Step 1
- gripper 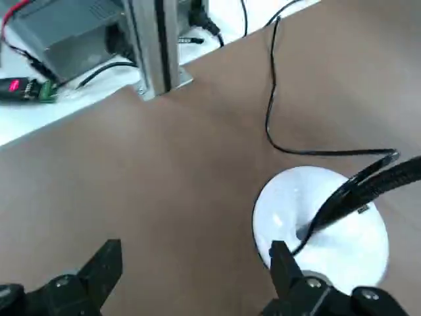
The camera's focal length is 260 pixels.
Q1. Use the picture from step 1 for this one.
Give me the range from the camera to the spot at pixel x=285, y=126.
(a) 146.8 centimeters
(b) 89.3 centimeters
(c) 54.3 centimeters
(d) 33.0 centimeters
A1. d

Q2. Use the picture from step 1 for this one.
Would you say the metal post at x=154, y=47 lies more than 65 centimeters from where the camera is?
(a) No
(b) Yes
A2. a

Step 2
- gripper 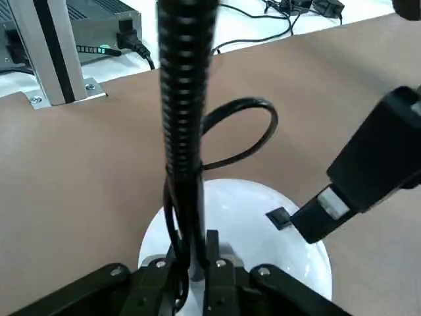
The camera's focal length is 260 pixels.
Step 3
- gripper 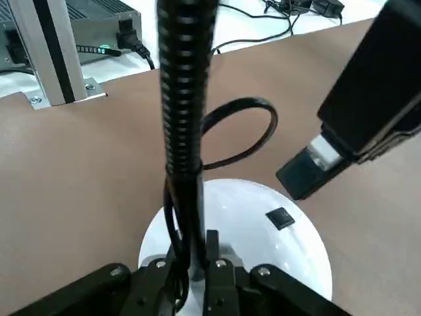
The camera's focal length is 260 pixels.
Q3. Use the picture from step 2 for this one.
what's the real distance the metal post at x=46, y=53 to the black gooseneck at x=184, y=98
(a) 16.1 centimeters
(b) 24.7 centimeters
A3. b

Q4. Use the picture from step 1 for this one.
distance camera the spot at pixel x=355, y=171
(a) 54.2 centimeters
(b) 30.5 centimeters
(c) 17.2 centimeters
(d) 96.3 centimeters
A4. b

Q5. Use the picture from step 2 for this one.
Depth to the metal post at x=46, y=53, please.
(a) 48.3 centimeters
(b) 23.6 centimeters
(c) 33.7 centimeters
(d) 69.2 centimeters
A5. b

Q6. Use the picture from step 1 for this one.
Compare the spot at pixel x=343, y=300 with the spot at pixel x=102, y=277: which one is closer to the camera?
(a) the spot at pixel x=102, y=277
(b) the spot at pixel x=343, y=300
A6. b

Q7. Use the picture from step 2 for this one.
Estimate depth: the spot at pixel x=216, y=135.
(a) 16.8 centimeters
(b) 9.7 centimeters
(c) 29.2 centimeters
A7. c

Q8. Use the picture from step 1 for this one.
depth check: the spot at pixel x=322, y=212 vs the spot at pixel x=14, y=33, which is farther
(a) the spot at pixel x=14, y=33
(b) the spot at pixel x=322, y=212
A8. a

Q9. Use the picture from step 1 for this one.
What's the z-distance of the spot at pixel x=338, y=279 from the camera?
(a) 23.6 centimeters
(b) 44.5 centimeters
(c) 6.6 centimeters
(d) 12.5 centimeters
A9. a

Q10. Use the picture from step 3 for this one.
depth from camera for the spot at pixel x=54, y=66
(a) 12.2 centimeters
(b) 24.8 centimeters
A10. b

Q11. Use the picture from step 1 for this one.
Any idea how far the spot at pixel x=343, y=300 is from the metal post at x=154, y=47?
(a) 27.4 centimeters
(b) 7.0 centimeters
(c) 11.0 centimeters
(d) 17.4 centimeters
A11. a

